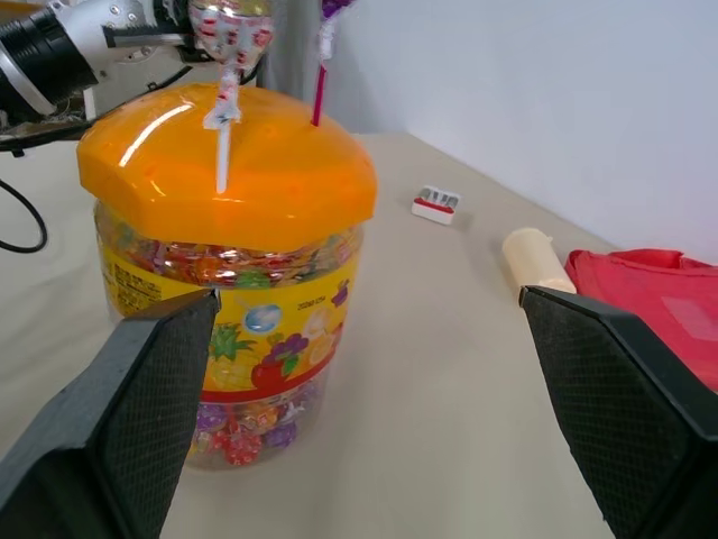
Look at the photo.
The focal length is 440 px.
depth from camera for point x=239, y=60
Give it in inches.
Approximately 6.0 inches.
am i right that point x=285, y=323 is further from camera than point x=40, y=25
No.
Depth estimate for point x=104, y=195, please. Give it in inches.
Approximately 7.3 inches.
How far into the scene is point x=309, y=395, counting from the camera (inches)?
Approximately 10.8 inches.
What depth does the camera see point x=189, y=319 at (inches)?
Approximately 3.3 inches.
